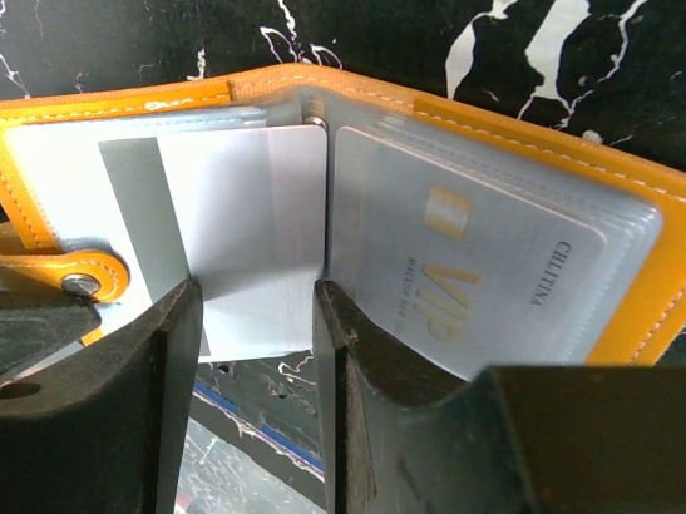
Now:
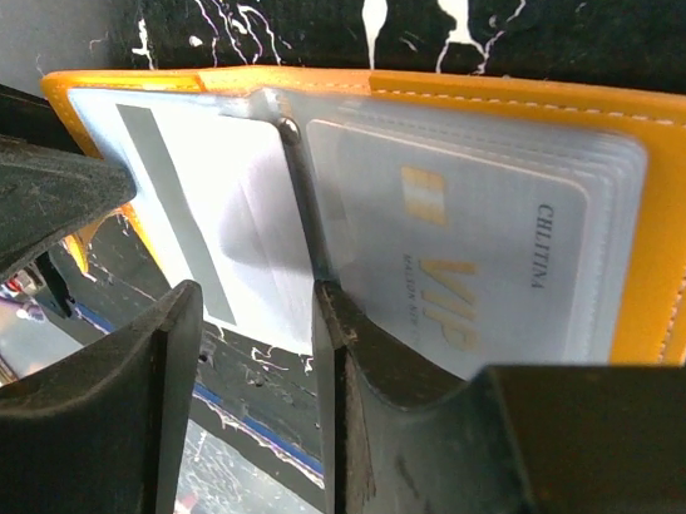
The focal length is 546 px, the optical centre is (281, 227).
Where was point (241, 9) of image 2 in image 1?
[314, 48]
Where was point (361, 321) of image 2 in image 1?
on the gripper
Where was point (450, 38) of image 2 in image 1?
[536, 92]
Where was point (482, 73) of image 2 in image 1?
[559, 126]
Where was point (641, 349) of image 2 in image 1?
out of view
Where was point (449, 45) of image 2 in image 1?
[534, 99]
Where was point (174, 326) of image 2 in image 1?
on the gripper
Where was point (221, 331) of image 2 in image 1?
hidden
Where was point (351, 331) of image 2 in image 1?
on the gripper
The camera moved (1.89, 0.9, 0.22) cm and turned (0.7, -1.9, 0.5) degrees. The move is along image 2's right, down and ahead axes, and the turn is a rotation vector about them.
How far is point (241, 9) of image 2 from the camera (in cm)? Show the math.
Match in image 1: (314, 48)
Lens distortion: small
With the camera's turn undone = (314, 48) rotated by (-0.7, 1.9, -0.5) degrees = (331, 55)
Disparity in x = 331 − 241 = 90 px
Pixels from centre = 331 − 281 = 50 px
Depth = (focal length × move right − pixels from centre × move ahead) ÷ disparity = (546 × 1.89 − 50 × 0.22) ÷ 90 = (1031.94 − 11) ÷ 90 = 1020.94 ÷ 90 = 11.3 cm
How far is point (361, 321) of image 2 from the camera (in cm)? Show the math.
Match in image 1: it moves with the camera, so can't triangulate
Depth ≈ 10.9 cm
